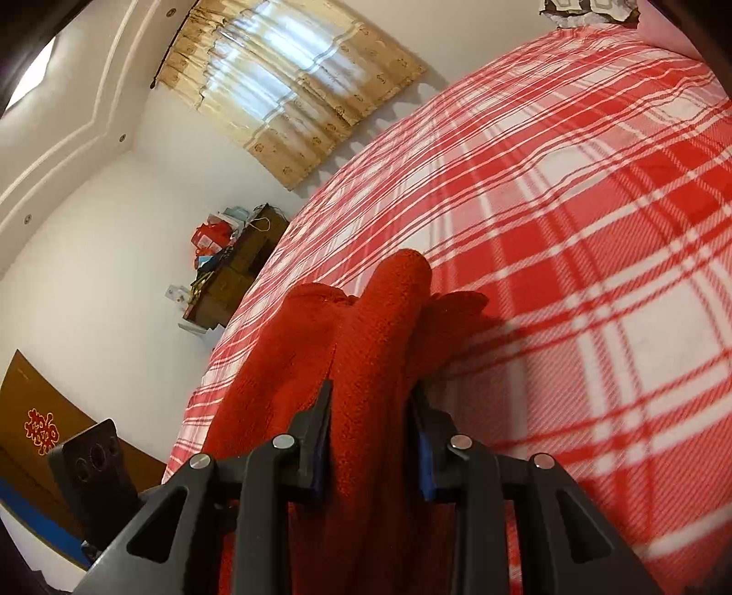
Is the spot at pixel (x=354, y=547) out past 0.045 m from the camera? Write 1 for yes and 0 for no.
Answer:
1
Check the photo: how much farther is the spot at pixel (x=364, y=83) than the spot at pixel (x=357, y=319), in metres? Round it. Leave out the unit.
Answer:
1.31
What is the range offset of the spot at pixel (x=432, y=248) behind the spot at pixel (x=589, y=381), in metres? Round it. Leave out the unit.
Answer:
0.15
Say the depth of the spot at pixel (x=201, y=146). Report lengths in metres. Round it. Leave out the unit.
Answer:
1.92
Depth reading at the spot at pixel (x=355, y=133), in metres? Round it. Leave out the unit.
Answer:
1.78
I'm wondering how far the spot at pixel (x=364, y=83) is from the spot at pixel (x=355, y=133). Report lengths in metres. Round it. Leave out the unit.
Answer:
0.42
